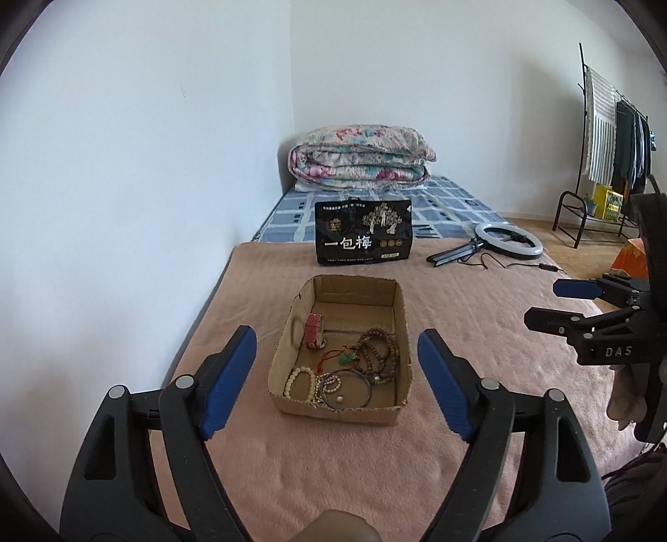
The longest visible dimension of the black package is 23.3cm.
Side to side, the width of the black package is about 14.8cm.
In terms of distance to the camera, between the black package and the cardboard box seen at (353, 305) the larger belongs to the black package.
Seen from the camera, the pink blanket seen at (283, 467) lies at a depth of 23.2cm.
